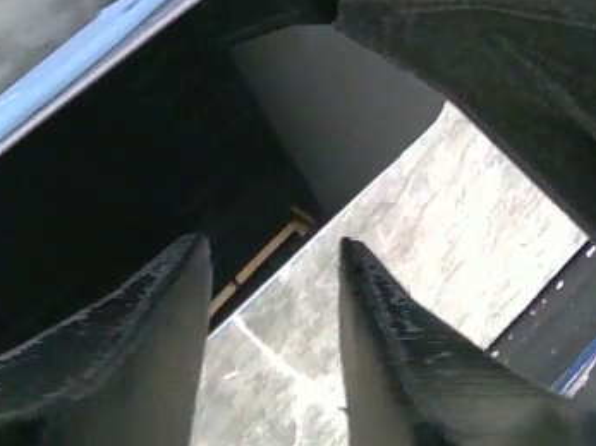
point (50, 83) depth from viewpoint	5 in.
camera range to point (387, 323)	4 in.
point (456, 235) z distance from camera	9 in.
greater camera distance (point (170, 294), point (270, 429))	Point (270, 429).
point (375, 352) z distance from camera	4 in.
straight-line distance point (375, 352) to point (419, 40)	3 in.
